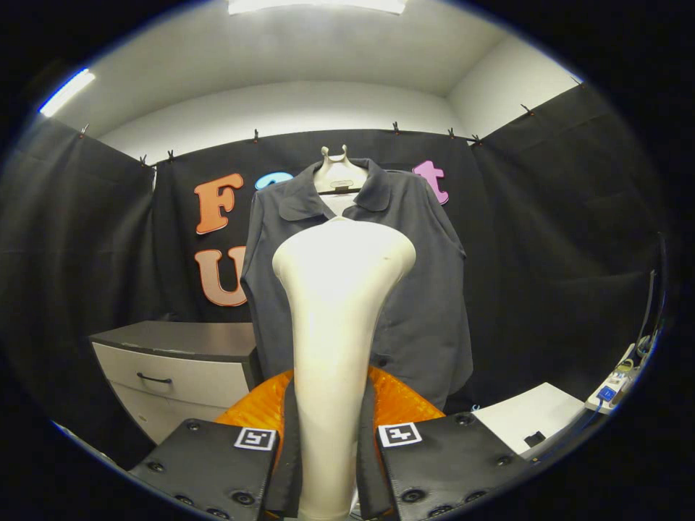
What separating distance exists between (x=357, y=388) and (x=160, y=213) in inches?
59.20

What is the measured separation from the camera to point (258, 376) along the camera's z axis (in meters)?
0.407

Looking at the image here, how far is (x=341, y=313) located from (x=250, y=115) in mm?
1694

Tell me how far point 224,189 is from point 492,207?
1450 mm

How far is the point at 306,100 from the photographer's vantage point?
49.00 inches

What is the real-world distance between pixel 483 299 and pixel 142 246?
1847 mm

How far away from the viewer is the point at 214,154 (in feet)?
3.612

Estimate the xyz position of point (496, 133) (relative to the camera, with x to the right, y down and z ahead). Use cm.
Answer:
(89.4, -85.4, 97.6)

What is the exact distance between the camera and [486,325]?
3.467ft

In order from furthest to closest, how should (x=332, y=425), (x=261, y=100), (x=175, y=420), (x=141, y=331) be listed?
(x=261, y=100)
(x=141, y=331)
(x=175, y=420)
(x=332, y=425)

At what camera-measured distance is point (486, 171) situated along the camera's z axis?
1.113 m

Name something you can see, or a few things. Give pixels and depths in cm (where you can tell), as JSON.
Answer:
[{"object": "cream garment steamer", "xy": [332, 346], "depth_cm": 10.4}, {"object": "dark shirt", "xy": [431, 290], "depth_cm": 44.2}, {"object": "grey-topped drawer cabinet", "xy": [177, 369], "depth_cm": 36.8}, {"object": "hanger", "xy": [337, 174]}]

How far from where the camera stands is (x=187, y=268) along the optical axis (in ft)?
3.590

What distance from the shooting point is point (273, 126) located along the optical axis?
1.189 metres

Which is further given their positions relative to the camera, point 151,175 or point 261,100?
point 261,100

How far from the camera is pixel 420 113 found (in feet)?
4.302

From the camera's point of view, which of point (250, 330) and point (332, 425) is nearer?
point (332, 425)

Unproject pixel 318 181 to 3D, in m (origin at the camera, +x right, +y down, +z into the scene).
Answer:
(-0.063, -0.204, 0.506)
